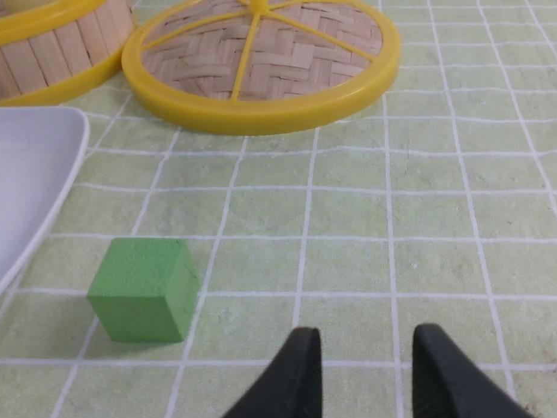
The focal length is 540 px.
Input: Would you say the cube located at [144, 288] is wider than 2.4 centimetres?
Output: yep
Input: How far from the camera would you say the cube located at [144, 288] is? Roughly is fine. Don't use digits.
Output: twenty-three centimetres
